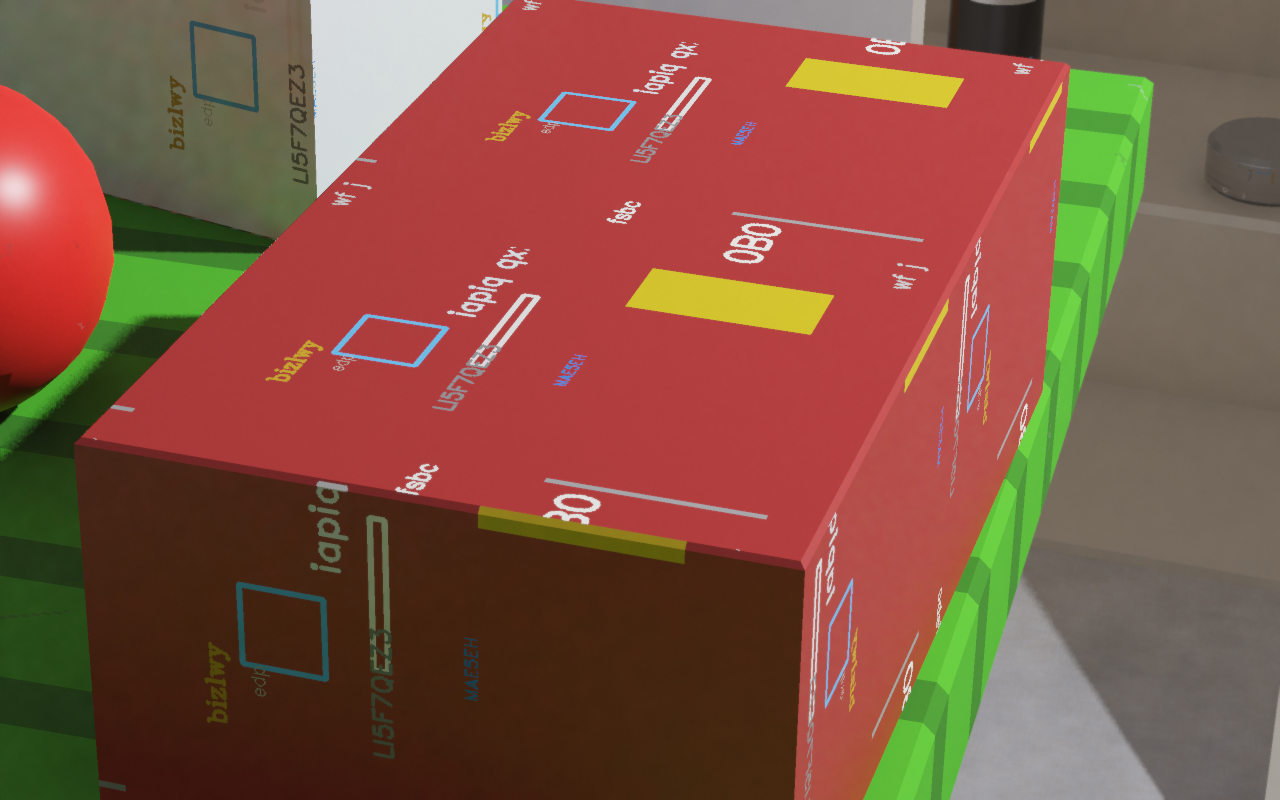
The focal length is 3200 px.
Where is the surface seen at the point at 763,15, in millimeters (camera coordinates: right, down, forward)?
(82, -254, 2114)

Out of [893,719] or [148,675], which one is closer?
[148,675]

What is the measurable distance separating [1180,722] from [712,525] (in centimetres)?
181.9

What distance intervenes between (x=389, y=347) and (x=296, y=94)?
0.566 ft

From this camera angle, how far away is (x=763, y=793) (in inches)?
16.22

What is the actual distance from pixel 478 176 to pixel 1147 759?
169.9 cm

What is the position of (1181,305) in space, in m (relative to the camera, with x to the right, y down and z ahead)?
(0.430, -0.075, 2.543)

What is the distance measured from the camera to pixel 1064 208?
64.6cm

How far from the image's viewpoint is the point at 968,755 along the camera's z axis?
2135 mm

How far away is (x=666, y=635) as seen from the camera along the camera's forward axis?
1.330 feet

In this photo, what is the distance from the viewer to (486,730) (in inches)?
16.57

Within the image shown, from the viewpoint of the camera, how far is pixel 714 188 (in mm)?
495

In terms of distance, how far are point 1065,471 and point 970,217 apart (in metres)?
2.00

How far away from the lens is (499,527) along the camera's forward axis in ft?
1.33

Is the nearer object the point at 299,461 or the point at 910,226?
the point at 299,461

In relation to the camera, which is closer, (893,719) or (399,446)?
(399,446)

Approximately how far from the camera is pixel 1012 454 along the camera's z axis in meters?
0.55

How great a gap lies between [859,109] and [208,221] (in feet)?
0.53

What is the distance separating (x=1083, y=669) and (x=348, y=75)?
1.68 metres

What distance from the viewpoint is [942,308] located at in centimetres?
46.0

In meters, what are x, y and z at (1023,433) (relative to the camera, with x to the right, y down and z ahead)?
(0.067, 0.006, 0.558)
